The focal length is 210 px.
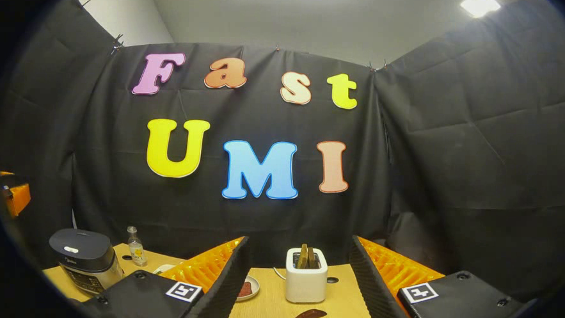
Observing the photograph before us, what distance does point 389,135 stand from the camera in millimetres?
1066

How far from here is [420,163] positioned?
0.801 m

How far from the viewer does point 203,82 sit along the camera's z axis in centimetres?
101.2

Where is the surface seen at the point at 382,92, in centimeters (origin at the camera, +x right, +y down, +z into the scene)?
(65.8, -50.1, 118.3)

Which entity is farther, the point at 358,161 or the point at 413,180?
the point at 358,161

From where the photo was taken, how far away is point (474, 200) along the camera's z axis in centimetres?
48.7

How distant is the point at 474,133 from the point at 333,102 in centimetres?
82.3

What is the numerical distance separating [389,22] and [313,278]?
2.566 m

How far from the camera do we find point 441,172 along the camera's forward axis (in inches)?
26.35

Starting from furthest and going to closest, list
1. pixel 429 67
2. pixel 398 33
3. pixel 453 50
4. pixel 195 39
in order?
pixel 195 39 > pixel 398 33 > pixel 429 67 > pixel 453 50

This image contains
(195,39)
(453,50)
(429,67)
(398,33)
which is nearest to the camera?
(453,50)

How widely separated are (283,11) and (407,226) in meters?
2.490

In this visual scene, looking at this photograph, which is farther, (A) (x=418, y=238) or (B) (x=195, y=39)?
(B) (x=195, y=39)

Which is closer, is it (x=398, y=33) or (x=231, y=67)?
(x=231, y=67)

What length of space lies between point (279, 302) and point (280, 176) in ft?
2.145

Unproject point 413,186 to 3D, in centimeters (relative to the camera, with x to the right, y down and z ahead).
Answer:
(61.9, 15.6, 83.1)

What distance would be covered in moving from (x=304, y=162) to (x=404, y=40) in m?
2.184

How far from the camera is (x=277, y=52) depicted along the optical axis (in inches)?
47.46

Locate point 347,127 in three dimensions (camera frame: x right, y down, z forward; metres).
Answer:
(0.365, -0.206, 1.117)

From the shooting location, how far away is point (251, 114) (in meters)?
1.050

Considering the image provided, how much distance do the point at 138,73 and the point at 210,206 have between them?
965mm

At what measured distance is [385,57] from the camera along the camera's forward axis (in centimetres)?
180.7

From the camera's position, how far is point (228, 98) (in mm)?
1041
